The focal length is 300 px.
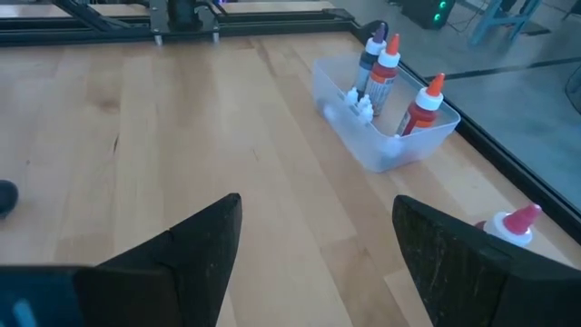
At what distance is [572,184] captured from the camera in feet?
5.763

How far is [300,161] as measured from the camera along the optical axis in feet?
1.236

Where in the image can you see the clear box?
[386, 144]

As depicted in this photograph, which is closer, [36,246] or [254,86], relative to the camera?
[36,246]

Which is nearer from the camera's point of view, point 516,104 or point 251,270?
point 251,270

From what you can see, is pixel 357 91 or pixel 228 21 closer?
pixel 357 91

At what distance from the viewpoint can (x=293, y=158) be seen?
0.378 meters

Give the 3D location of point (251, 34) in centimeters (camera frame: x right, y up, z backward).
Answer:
(-8.0, 27.1, -61.3)

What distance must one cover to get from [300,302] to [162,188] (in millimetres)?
191

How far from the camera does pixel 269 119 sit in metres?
0.429

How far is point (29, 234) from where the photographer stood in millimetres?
271

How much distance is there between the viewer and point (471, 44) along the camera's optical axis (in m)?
3.145

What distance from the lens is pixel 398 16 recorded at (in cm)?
348.3

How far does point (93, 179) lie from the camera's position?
1.054 feet

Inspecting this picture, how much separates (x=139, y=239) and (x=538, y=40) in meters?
4.690

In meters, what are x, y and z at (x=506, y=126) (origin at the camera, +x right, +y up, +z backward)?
(1.595, 0.264, -2.129)

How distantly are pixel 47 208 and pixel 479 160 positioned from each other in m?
0.535

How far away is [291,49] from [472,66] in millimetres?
2862
